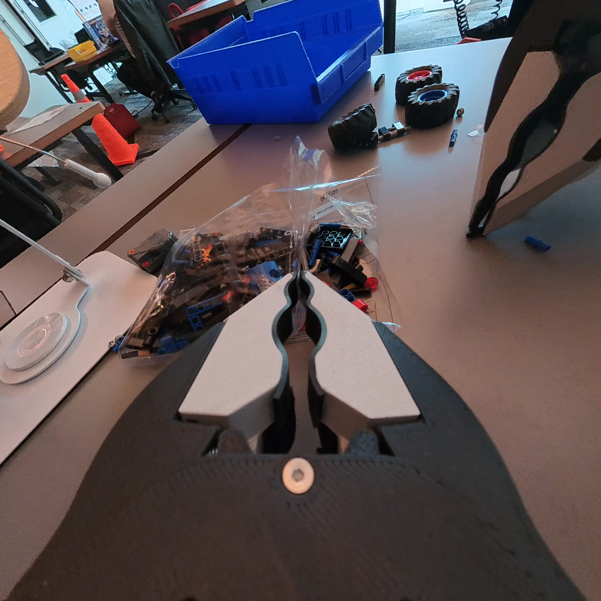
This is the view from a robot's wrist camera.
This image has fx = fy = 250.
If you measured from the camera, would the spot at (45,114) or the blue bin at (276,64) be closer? blue bin at (276,64)
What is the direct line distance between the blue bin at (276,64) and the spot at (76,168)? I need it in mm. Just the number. 304
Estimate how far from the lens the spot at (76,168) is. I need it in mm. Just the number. 171
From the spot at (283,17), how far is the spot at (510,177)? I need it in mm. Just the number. 520
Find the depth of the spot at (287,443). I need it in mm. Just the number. 154
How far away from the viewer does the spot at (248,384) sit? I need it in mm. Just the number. 72
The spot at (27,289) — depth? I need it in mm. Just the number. 335
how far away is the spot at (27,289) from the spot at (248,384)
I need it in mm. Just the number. 438
